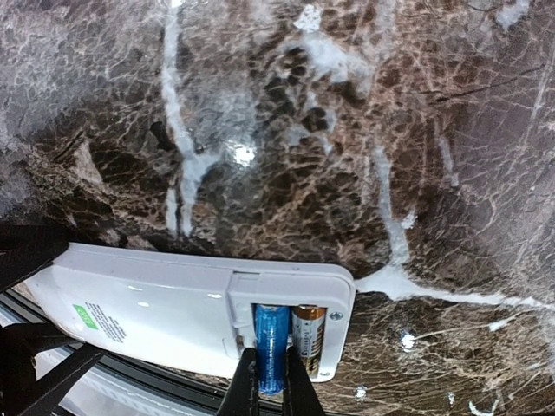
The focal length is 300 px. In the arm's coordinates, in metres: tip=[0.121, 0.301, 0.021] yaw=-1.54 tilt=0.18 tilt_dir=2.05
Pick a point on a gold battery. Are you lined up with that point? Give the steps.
Gold battery: pixel (309, 318)
Going straight down, the gripper lands at: (270, 359)
Error right in the image ~ 0.011 m
Error up in the image ~ 0.025 m
Image right, in the arm's axes = (cos(yaw), sin(yaw)) = (cos(-1.54), sin(-1.54)) = (0.031, -1.000)
Image up, in the arm's axes = (-sin(yaw), cos(yaw)) = (1.000, 0.031)
Move = error right * image right + error up * image up = 0.011 * (0.031, -1.000) + 0.025 * (1.000, 0.031) = (0.025, -0.010) m
Target = tip + move = (0.121, 0.301) + (0.025, -0.010) = (0.146, 0.291) m
Distance to move = sqrt(0.025**2 + (-0.010)**2) = 0.027 m
Lined up (within 0.02 m)? 0.027 >= 0.02, so no
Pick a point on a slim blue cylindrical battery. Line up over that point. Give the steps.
Slim blue cylindrical battery: pixel (272, 318)
Going straight down, the gripper lands at: (270, 359)
Error right in the image ~ 0.001 m
Error up in the image ~ 0.024 m
Image right, in the arm's axes = (cos(yaw), sin(yaw)) = (cos(-1.54), sin(-1.54)) = (0.031, -1.000)
Image up, in the arm's axes = (-sin(yaw), cos(yaw)) = (1.000, 0.031)
Move = error right * image right + error up * image up = 0.001 * (0.031, -1.000) + 0.024 * (1.000, 0.031) = (0.024, 0.000) m
Target = tip + move = (0.121, 0.301) + (0.024, 0.000) = (0.145, 0.301) m
Distance to move = sqrt(0.024**2 + 0.000**2) = 0.024 m
Lined up to begin with (within 0.02 m)? 0.024 >= 0.02, so no
